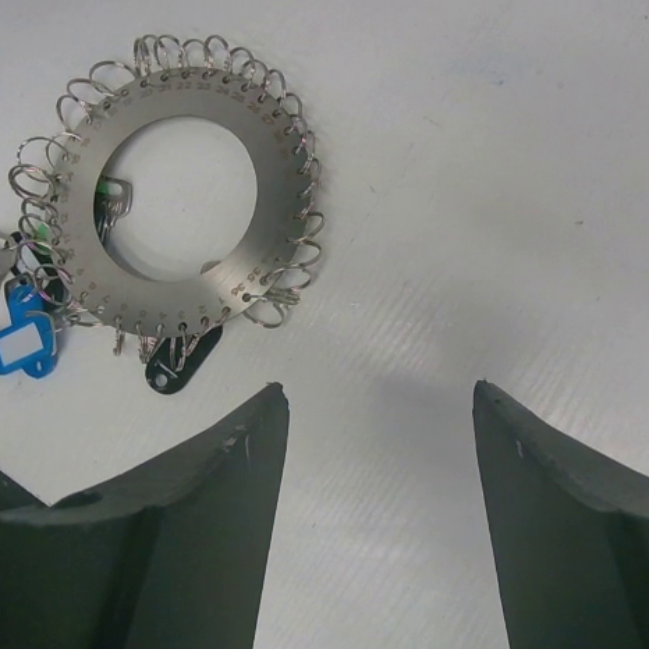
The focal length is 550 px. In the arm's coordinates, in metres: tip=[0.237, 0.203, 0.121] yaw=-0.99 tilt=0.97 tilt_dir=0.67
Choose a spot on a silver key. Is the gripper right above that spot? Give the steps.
Silver key: pixel (0, 251)
Spot straight below the gripper: (414, 387)
Gap right in the image ~ -0.222 m
Gap up in the image ~ 0.073 m
Image right, in the arm's axes = (cos(yaw), sin(yaw)) = (cos(-0.99), sin(-0.99)) = (0.549, -0.836)
Image up, in the arm's axes = (-sin(yaw), cos(yaw)) = (0.836, 0.549)
Move = gap right * image right + gap up * image up = -0.222 * (0.549, -0.836) + 0.073 * (0.836, 0.549) = (-0.061, 0.226) m
Target = tip + move = (0.237, 0.203) + (-0.061, 0.226) = (0.176, 0.429) m
Distance to move = sqrt((-0.061)**2 + 0.226**2) = 0.234 m
Lined up (within 0.02 m)? 0.234 >= 0.02, so no
